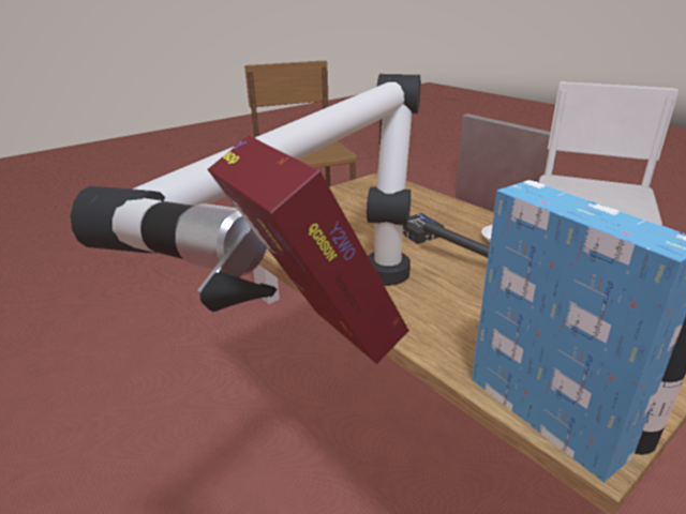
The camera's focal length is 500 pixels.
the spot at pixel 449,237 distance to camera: 98.5 cm
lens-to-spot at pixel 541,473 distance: 139.0 cm
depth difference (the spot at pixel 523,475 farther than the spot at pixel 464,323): 55.4 cm
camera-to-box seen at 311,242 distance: 31.3 cm
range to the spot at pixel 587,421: 55.7 cm
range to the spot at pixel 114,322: 207.4 cm
